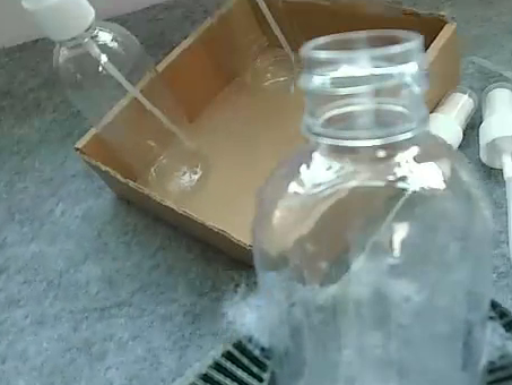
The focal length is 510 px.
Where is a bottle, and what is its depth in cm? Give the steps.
Pixel: (102, 65)
Edges: (67, 96), (140, 45)
Apparent size = sqrt((140 - 67)**2 + (96 - 45)**2) = 89 px
True size ~ 4.1 cm
Distance = focal length * true size / apparent size = 510 * 4.1 / 89 = 23.5 cm
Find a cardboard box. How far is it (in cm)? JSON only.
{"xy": [245, 126], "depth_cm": 31.2}
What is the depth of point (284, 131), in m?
0.300
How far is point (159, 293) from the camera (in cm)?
25.9
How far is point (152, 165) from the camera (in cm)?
30.1
